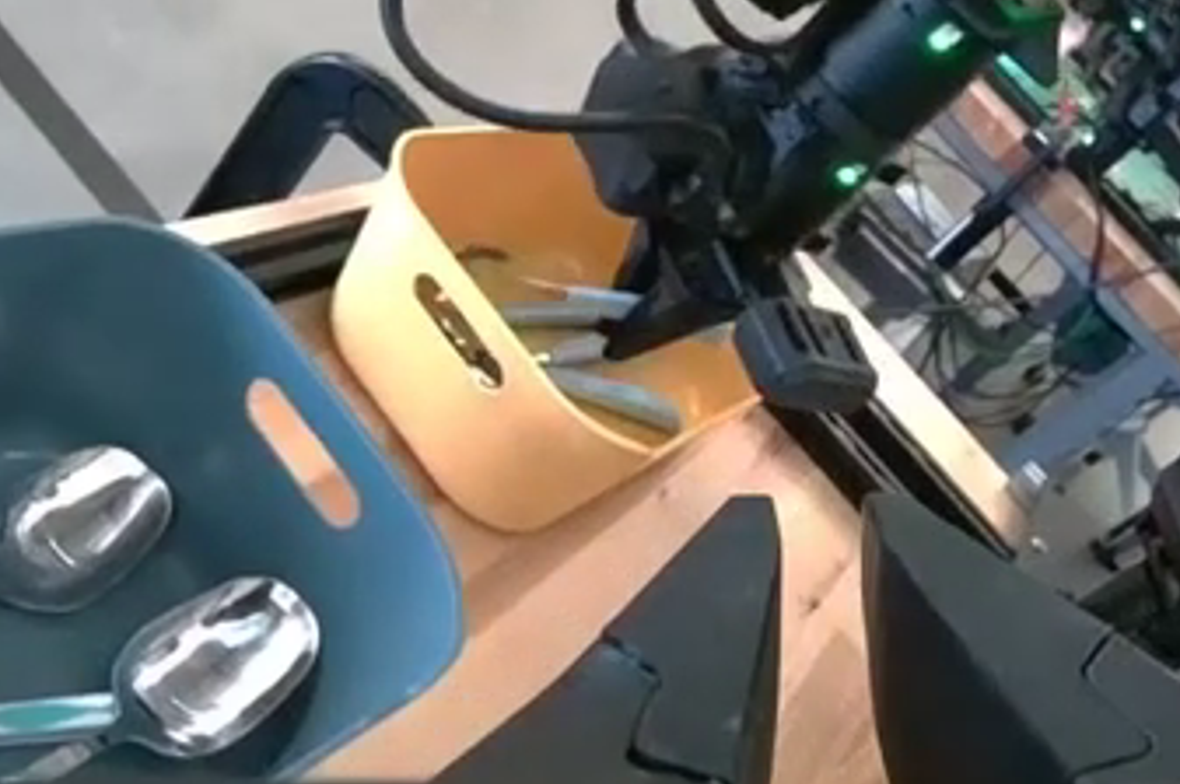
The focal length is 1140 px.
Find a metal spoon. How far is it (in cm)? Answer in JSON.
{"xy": [211, 663], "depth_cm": 28.3}
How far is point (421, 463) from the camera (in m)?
0.406
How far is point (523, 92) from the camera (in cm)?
258.9
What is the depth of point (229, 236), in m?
0.406
